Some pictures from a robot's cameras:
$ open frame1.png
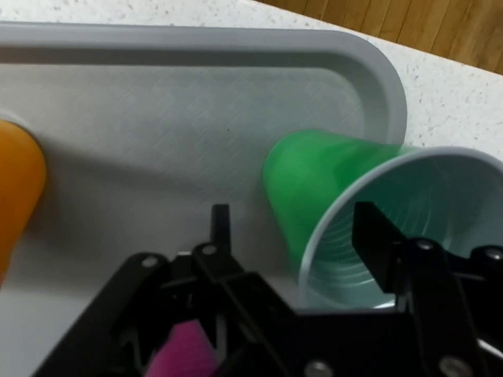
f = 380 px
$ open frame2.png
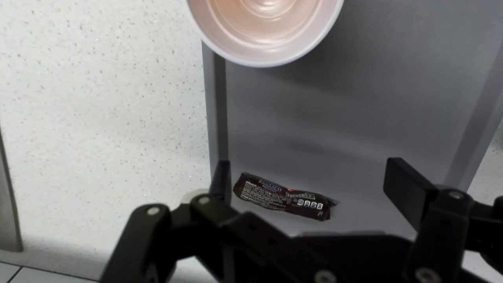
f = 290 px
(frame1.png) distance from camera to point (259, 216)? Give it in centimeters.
25.8
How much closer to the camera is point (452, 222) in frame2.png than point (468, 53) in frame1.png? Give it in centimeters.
106.2
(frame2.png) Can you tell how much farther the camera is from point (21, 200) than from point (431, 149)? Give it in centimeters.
8.1
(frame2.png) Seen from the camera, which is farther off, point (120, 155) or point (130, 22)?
point (120, 155)
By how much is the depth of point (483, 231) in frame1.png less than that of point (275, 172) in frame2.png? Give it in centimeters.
19.1
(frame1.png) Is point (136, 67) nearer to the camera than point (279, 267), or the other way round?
point (136, 67)
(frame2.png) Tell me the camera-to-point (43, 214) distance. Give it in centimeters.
42.4
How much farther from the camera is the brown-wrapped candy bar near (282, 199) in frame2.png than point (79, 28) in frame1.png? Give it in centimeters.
15.9
